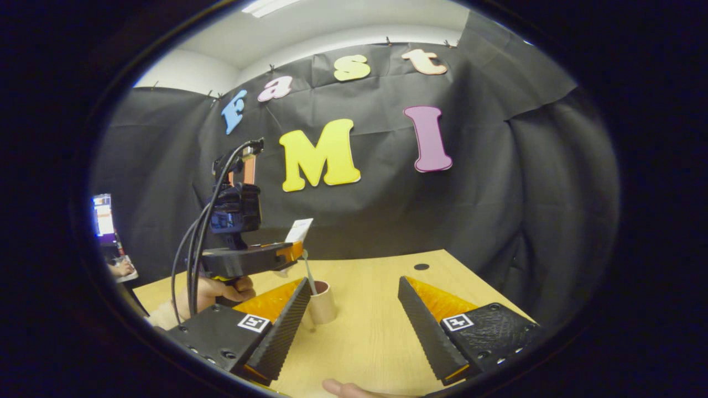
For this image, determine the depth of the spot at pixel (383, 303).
375 millimeters
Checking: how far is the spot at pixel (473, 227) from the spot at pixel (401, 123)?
555 millimeters
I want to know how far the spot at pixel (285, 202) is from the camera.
728 millimeters
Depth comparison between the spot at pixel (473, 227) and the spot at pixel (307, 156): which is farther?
the spot at pixel (307, 156)
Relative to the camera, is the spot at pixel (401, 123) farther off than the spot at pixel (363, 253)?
no
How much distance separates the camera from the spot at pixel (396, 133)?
621 millimeters
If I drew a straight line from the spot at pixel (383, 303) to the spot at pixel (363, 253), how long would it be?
344 millimeters
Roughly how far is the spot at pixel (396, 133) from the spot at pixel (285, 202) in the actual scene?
562 millimeters
